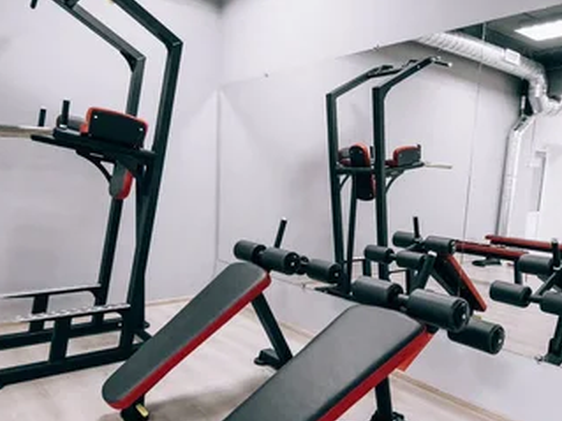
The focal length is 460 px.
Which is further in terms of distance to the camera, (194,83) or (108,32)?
(194,83)

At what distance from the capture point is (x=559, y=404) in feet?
6.75

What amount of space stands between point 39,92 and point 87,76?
0.38 m

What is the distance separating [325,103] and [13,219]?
250 centimetres

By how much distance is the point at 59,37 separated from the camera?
3632 mm

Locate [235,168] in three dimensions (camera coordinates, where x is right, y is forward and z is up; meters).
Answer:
(-0.43, 4.34, 0.38)

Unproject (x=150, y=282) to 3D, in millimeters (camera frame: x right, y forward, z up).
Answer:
(-1208, 4225, -689)

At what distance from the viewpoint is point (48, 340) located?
3.07 metres

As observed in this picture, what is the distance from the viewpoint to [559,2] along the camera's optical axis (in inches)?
86.6

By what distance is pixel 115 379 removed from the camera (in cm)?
219

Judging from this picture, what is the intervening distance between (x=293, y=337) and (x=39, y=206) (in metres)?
2.21

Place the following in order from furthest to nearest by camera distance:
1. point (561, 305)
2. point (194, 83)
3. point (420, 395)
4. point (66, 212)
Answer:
point (194, 83) → point (66, 212) → point (420, 395) → point (561, 305)

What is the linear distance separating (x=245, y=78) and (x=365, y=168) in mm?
1564

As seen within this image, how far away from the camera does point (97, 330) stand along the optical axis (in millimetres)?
3186

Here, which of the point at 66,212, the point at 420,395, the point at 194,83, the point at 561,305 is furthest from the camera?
the point at 194,83

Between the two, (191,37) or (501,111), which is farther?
(191,37)

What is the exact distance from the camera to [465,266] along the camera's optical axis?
2972 millimetres

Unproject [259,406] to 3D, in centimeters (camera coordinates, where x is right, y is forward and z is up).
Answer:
(-7, 151, -67)

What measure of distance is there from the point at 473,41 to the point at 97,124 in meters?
2.11

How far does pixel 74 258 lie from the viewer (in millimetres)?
3754

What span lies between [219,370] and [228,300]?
2.80 ft

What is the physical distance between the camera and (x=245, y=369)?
9.43ft

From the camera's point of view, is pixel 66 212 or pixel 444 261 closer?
pixel 444 261
